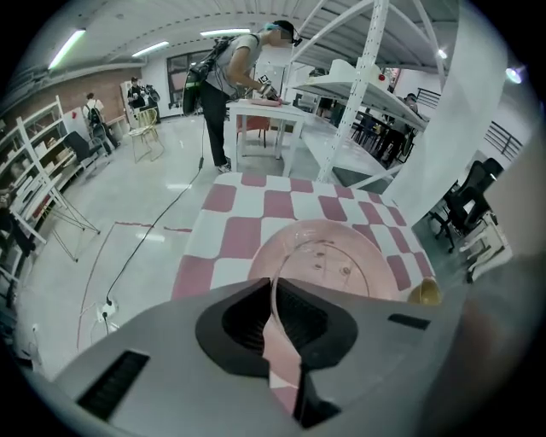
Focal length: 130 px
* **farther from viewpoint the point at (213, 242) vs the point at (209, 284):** the point at (213, 242)
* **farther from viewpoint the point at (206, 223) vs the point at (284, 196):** the point at (284, 196)
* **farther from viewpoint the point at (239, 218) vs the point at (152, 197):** the point at (152, 197)
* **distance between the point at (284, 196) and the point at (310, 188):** 3 inches
